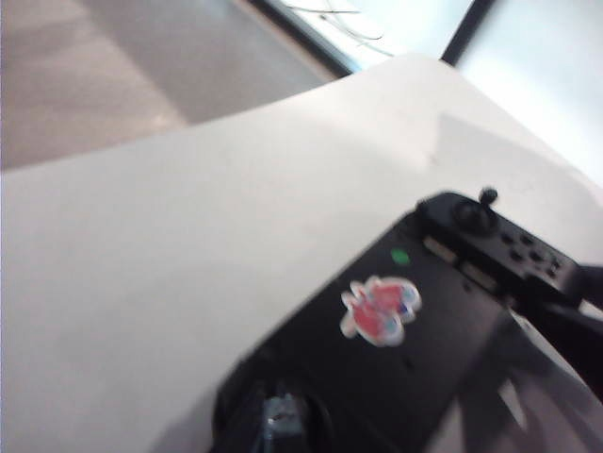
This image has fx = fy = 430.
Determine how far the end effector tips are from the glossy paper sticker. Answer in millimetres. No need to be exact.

134 millimetres

